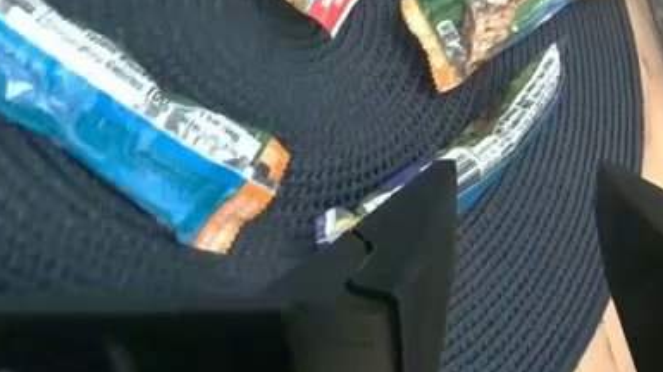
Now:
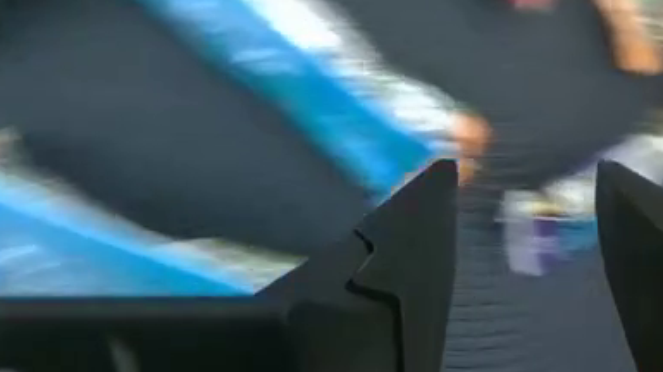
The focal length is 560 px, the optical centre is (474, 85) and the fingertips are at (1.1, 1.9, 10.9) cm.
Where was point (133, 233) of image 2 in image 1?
out of view
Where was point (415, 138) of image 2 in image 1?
[224, 166]
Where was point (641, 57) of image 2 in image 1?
[445, 76]
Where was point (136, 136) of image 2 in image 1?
out of view
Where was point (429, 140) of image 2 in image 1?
[240, 167]
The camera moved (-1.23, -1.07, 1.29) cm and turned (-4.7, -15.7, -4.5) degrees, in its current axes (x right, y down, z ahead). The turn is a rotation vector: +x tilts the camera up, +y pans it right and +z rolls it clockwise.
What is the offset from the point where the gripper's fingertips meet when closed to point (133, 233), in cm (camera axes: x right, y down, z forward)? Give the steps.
In image 1: out of view, so can't triangulate
Depth: about 14.3 cm
Right of the camera = (x - centre x) * depth / focal length = (133 - 474) * 14.3 / 560 = -8.7 cm
Down from the camera = (y - centre y) * depth / focal length = (233 - 85) * 14.3 / 560 = 3.8 cm
From the fingertips = (right, down, depth) - fingertips = (-8.7, 3.8, 14.3) - (1.1, 1.9, 10.9) = (-9.8, 1.9, 3.4) cm
Between the fingers? no
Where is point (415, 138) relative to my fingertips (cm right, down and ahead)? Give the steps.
In image 1: (224, 166)
Lens distortion: small
With the camera's turn undone = (224, 166) rotated by (4.7, 15.7, 4.5) degrees = (389, 102)
Disparity in y = 102 - 138 = -36 px
Pixels from centre = 102 - 85 = 17 px
Depth = (focal length * move down - pixels from centre * move ahead) / disparity = (560 * (-1.07) - 17 * 1.29) / (-36) = (-599.2 - 21.93) / (-36) = -621.13 / (-36) = 17.3 cm
Right of the camera = (x - centre x) * depth / focal length = (415 - 474) * 17.3 / 560 = -1.8 cm
Down from the camera = (y - centre y) * depth / focal length = (138 - 85) * 17.3 / 560 = 1.6 cm
From the fingertips = (right, down, depth) - fingertips = (-1.8, 1.6, 17.3) - (1.1, 1.9, 10.9) = (-2.9, -0.3, 6.4) cm
Between the fingers? no
